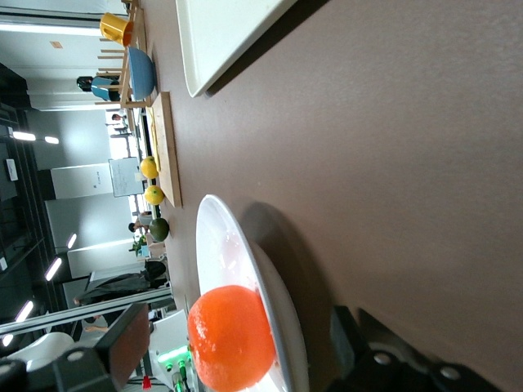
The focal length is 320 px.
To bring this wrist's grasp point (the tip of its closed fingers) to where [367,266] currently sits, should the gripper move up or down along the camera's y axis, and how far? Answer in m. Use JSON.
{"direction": "up", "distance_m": 0.031}

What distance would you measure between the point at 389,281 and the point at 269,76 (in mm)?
136

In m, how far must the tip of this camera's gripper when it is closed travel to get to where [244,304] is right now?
0.06

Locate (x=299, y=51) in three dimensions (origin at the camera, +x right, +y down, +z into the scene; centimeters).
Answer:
(1.8, -7.3, 15.7)

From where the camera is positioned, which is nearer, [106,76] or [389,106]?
[389,106]

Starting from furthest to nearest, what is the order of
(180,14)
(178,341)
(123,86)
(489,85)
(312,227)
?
(123,86) > (178,341) > (180,14) > (312,227) > (489,85)

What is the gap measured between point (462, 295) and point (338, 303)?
0.07 m

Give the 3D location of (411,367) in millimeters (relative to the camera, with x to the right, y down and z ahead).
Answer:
(50, 58, 107)

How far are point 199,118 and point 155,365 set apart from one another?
646 millimetres

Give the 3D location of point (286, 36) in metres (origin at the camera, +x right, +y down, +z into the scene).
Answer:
(0.012, -0.086, 0.167)

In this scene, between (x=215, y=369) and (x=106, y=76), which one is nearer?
(x=215, y=369)

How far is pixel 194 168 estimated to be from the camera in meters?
0.47

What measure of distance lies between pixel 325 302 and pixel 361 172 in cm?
7.8

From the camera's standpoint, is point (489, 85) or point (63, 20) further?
point (63, 20)

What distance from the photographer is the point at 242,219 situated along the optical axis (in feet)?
0.93

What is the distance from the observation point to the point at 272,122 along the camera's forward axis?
19.6 centimetres

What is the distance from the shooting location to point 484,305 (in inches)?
3.43

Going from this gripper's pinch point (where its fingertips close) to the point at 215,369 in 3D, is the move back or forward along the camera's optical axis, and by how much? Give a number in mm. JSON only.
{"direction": "forward", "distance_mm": 42}

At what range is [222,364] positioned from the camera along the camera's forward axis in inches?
8.03

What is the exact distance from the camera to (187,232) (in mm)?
632

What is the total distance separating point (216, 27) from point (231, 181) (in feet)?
0.45

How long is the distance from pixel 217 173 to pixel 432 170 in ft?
0.88

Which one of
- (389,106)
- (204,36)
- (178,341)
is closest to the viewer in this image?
(389,106)

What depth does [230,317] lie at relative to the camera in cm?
21.0

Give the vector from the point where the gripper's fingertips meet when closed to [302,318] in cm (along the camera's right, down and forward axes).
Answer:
(3.5, 1.6, 3.3)

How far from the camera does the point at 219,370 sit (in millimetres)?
205

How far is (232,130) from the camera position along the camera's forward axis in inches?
10.81
